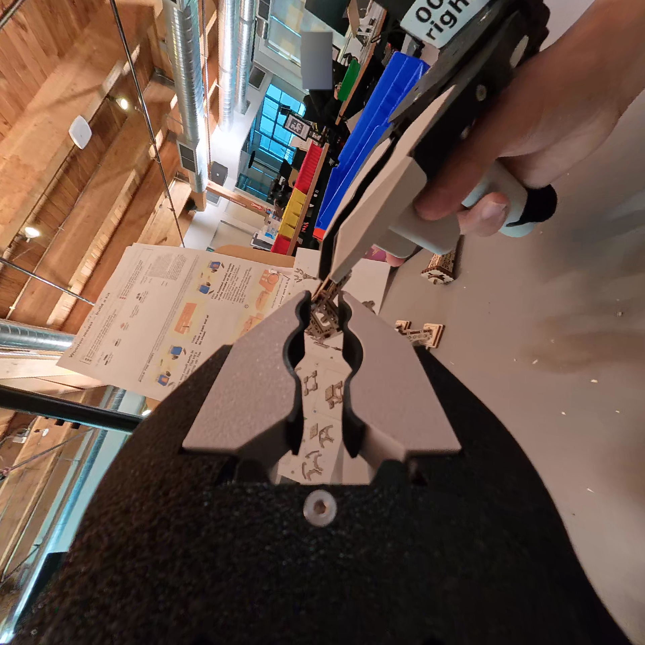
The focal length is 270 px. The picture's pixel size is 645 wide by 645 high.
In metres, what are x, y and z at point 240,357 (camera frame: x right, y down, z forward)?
(-0.028, 0.012, 0.091)

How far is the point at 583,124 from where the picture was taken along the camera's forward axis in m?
0.140

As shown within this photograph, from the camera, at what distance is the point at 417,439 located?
6.6cm

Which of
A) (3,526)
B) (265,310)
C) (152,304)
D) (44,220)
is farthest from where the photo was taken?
(3,526)

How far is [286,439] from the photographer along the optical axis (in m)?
0.071

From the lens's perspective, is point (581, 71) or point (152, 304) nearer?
point (581, 71)

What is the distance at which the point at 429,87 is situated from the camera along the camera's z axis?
143 millimetres

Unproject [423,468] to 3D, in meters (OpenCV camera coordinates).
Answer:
(0.023, 0.033, 0.060)

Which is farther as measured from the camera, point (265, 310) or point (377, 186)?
point (265, 310)

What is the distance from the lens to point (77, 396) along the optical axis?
4.488 metres

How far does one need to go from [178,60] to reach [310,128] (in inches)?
79.66

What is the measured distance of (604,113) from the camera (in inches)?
5.43

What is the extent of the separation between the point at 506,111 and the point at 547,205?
0.265ft

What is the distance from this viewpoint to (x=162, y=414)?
7.1 cm

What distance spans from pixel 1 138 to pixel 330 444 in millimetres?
4182

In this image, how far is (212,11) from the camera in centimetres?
460.8

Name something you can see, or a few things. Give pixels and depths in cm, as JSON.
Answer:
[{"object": "grey table", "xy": [523, 384], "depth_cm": 18.7}, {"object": "small wooden lattice assembly", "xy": [323, 321], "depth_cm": 14.9}, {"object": "small wooden model", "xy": [438, 268], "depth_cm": 28.0}]

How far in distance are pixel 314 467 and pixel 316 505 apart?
34.1 centimetres
